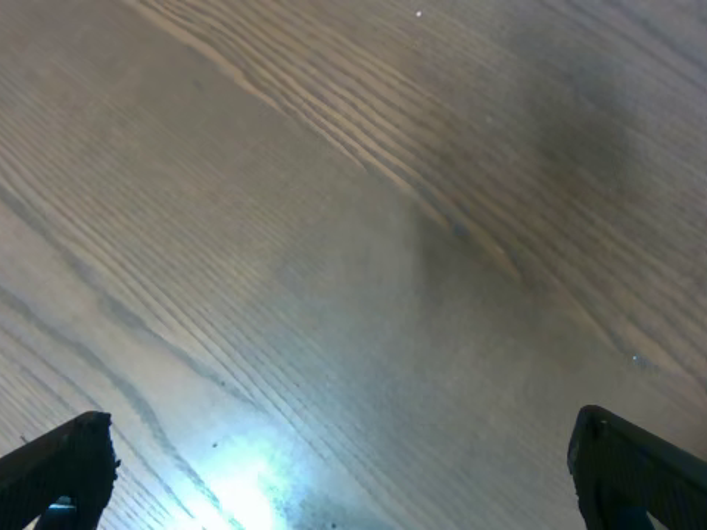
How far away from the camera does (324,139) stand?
36.8cm

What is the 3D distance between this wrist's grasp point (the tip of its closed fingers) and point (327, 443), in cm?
24.8

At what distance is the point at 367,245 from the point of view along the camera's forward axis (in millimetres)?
351

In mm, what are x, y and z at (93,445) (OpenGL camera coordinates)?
(-49, -34, -87)

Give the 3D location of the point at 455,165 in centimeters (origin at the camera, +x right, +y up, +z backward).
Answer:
(7.5, 7.4, -35.9)

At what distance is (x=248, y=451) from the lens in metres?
0.327

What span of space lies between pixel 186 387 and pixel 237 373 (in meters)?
0.039

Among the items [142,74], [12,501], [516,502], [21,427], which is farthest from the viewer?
[142,74]

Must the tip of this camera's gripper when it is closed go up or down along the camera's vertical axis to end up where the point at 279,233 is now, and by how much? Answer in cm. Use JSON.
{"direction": "up", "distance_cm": 5.8}

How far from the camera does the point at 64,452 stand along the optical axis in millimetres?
77

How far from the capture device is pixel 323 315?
34.2 cm

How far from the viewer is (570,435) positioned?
32.0 centimetres

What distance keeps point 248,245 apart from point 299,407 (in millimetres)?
123

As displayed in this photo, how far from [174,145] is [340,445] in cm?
26.0

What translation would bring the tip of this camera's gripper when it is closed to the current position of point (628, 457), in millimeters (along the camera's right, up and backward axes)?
(50, 3, 16)

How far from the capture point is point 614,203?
0.347m

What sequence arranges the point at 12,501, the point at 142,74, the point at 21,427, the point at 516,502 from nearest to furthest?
1. the point at 12,501
2. the point at 516,502
3. the point at 21,427
4. the point at 142,74

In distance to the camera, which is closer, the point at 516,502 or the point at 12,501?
the point at 12,501

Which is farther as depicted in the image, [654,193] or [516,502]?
[654,193]

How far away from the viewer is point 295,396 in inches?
13.10

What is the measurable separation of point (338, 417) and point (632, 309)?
0.215 meters

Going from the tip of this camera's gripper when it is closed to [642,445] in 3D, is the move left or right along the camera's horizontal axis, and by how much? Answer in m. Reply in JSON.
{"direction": "right", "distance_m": 0.051}

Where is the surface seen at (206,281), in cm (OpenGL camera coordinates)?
(-10.9, -1.3, -35.1)

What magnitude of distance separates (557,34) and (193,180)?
11.91 inches

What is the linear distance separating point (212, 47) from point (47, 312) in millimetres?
248

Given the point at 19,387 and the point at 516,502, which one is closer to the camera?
the point at 516,502

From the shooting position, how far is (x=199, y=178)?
1.201 feet
